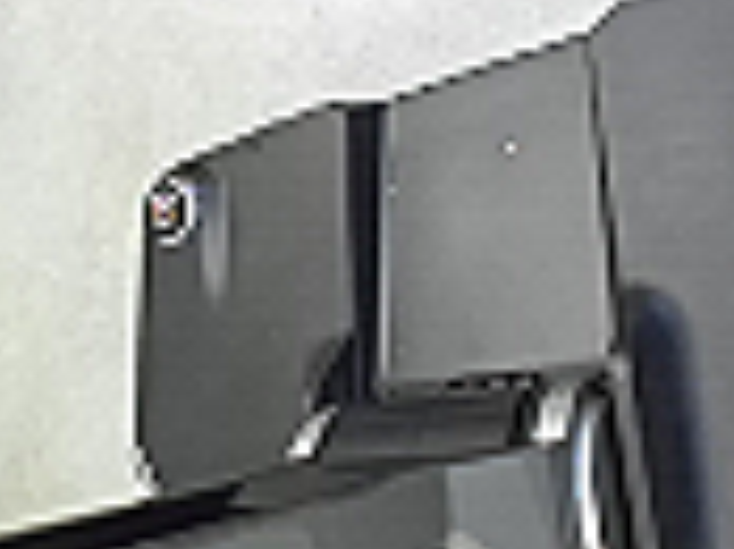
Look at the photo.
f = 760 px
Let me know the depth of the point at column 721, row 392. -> 38.9 centimeters.
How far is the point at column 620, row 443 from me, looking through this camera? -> 37.8 centimeters.
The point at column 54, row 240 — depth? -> 117.7 centimeters.
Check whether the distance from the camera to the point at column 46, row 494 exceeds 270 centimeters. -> No.
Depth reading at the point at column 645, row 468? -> 37.7 centimeters.
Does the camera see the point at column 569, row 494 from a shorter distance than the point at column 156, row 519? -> No.
